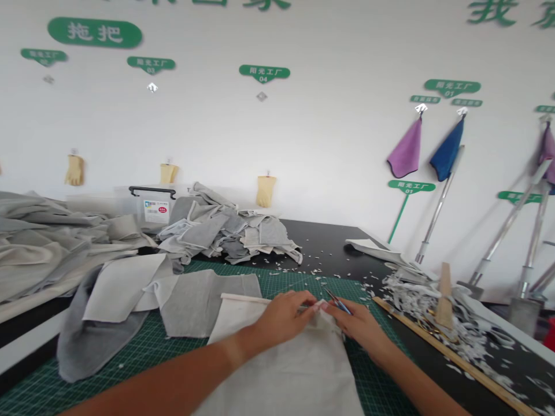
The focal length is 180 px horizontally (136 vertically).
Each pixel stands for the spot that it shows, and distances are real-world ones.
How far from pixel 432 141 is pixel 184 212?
1.595m

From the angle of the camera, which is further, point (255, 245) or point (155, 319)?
point (255, 245)

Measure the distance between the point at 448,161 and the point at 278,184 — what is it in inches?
45.80

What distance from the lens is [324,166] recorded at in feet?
4.140

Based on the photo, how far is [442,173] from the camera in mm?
1258

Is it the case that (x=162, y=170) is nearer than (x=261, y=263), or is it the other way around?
(x=261, y=263)

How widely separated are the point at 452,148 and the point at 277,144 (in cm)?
114.2

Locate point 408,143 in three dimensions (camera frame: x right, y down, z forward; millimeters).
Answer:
(858, -565, 1187)

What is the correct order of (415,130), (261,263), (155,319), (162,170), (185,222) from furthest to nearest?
(162,170)
(415,130)
(185,222)
(261,263)
(155,319)

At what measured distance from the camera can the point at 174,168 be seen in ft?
4.448

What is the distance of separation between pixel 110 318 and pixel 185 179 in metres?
1.219

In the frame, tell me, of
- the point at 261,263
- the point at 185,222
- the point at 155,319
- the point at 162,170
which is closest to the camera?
the point at 155,319

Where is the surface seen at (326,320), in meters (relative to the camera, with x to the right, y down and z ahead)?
(0.103, 0.319, 0.385)

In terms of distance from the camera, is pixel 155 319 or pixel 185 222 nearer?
pixel 155 319

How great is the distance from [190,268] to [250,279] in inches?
8.17

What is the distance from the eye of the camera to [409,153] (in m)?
1.205

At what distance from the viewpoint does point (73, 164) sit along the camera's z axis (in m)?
1.505

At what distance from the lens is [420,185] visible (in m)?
1.343

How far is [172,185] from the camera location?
1.343 m

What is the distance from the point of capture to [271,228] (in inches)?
30.19

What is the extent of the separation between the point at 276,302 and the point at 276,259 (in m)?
0.330

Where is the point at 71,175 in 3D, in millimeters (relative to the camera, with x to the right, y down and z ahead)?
(-1919, -405, 1578)

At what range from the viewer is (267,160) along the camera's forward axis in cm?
126.8
